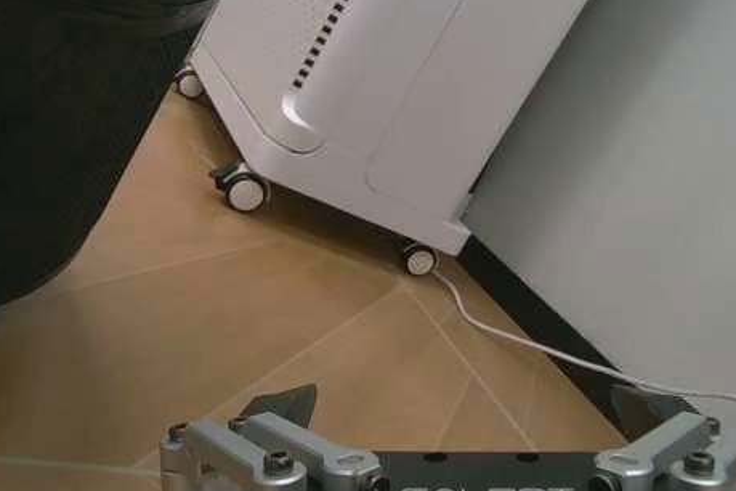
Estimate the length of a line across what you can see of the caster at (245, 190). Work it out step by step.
Physical size ≈ 6.0 cm
Edges: (229, 166), (257, 208)
Size in pixels = sqrt((257 - 229)^2 + (208 - 166)^2) = 50 px
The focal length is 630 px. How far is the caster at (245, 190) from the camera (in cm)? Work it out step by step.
Distance from the camera = focal length * physical size / size in pixels = 630 * 6.0 / 50 = 75.6 cm
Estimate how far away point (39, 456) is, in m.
0.310
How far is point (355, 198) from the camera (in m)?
0.804
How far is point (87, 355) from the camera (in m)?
0.394
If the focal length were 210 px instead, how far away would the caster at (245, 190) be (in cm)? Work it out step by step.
Distance from the camera = focal length * physical size / size in pixels = 210 * 6.0 / 50 = 25.2 cm
